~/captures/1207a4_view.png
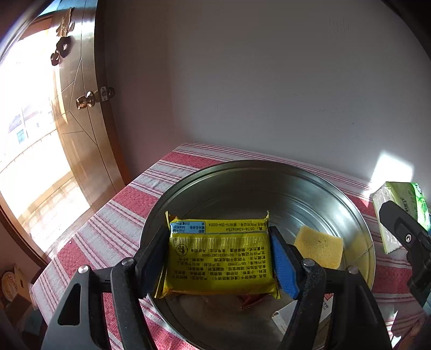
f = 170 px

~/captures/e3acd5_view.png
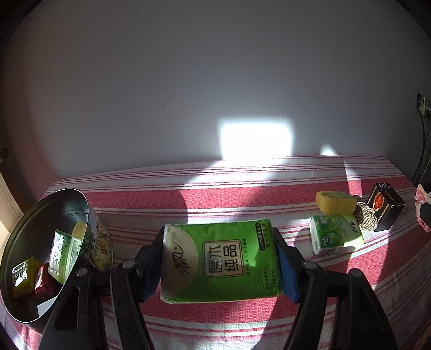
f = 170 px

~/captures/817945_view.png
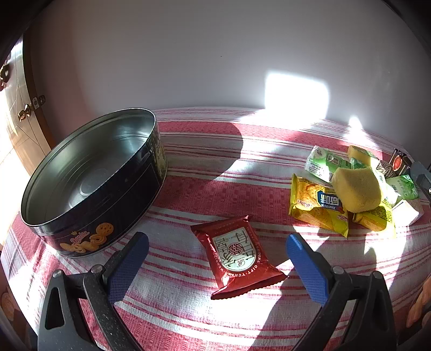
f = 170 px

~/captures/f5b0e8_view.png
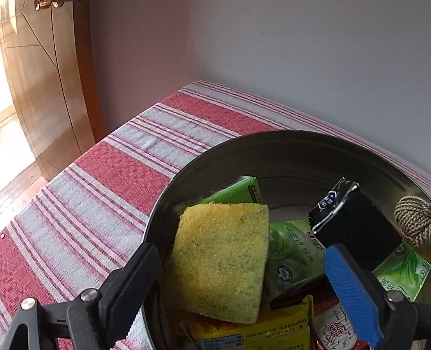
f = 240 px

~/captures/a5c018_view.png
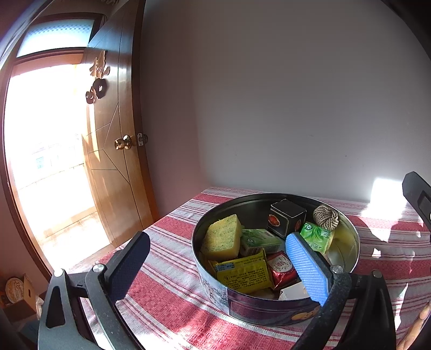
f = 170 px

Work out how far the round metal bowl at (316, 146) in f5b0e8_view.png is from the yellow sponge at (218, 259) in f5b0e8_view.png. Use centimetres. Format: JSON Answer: {"answer_cm": 16}
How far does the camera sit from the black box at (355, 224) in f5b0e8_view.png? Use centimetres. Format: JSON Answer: {"answer_cm": 14}
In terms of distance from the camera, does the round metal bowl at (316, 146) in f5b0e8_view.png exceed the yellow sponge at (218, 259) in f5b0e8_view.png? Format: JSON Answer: {"answer": true}
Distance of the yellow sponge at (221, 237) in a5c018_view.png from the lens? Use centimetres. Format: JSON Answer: {"answer_cm": 23}
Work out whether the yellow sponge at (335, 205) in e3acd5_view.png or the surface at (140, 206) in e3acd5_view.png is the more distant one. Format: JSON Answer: {"answer": "surface at (140, 206) in e3acd5_view.png"}
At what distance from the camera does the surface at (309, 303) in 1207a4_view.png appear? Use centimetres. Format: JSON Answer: {"answer_cm": 5}
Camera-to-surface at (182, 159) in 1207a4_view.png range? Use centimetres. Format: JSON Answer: {"answer_cm": 42}
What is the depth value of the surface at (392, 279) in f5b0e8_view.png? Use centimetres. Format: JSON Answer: {"answer_cm": 14}
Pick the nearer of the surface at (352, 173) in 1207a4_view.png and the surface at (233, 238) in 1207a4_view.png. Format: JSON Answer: {"answer": "surface at (233, 238) in 1207a4_view.png"}
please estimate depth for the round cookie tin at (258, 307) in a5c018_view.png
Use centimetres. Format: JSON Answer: {"answer_cm": 13}
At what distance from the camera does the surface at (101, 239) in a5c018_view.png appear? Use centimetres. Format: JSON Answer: {"answer_cm": 161}
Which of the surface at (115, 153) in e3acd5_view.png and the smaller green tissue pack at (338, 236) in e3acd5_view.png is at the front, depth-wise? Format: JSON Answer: {"answer": "smaller green tissue pack at (338, 236) in e3acd5_view.png"}
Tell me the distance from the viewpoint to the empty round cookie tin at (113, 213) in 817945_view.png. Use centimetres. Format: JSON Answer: {"answer_cm": 14}
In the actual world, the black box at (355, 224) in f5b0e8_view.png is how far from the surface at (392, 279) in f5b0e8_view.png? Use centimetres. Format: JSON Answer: {"answer_cm": 6}
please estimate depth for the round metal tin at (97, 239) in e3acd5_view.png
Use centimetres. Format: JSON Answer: {"answer_cm": 17}
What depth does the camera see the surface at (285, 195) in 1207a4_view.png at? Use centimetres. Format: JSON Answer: {"answer_cm": 26}
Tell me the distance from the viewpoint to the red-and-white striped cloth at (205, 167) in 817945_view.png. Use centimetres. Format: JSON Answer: {"answer_cm": 23}
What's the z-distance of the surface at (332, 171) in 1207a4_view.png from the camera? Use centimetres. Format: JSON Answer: {"answer_cm": 36}
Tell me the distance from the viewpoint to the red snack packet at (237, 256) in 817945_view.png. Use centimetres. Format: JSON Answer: {"answer_cm": 12}
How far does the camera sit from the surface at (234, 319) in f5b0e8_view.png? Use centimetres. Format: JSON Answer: {"answer_cm": 11}
